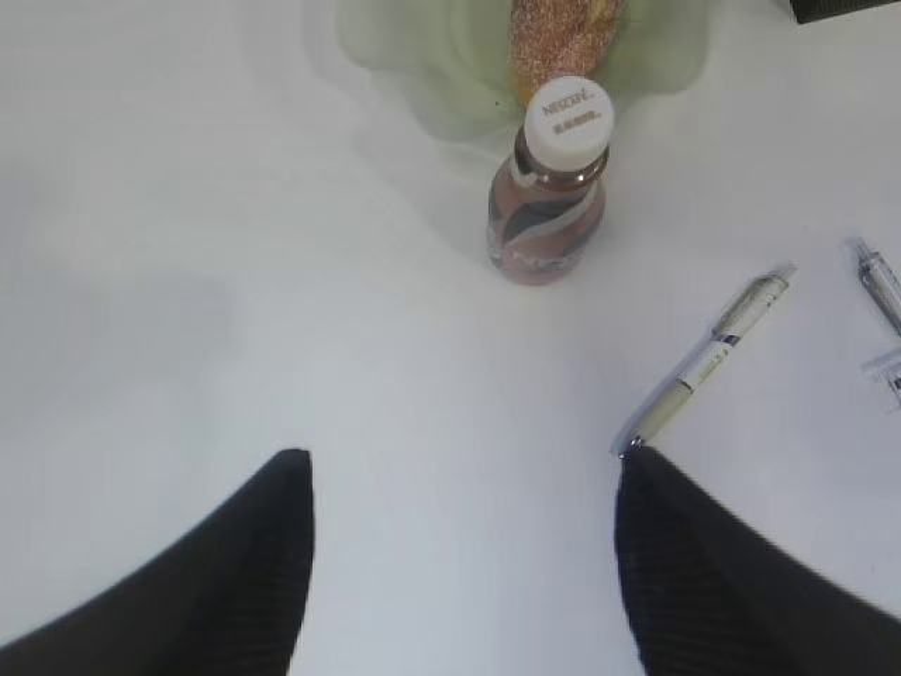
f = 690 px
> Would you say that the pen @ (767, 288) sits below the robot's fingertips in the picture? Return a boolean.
False
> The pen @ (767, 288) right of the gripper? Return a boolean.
True
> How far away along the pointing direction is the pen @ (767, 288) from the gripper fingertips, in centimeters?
27.1
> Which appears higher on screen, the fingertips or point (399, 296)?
Point (399, 296)
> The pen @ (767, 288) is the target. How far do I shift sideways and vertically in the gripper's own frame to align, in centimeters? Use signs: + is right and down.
(17.4, 5.4)
